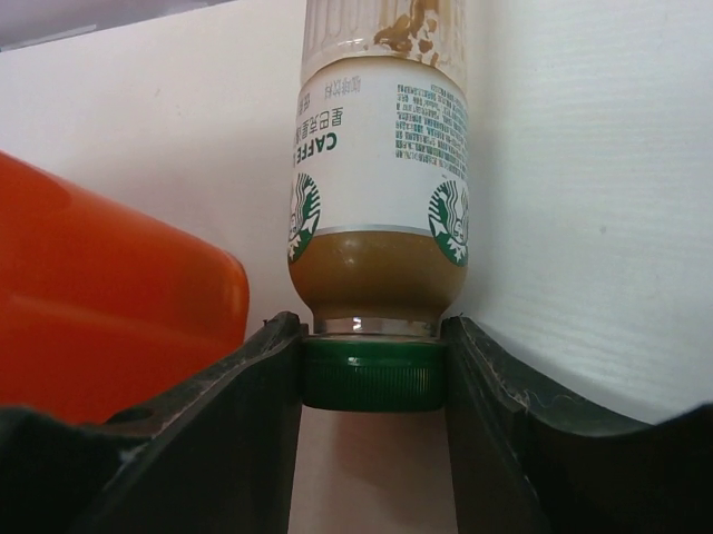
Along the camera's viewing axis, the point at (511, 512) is 0.070 metres out.
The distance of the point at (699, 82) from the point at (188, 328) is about 0.175 metres.
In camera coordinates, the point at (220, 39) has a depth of 0.260 metres.
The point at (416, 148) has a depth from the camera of 0.125 metres.
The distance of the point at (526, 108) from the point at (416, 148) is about 0.055 metres.
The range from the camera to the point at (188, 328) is 0.171 metres.
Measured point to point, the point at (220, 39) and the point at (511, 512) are 0.265 metres apart.
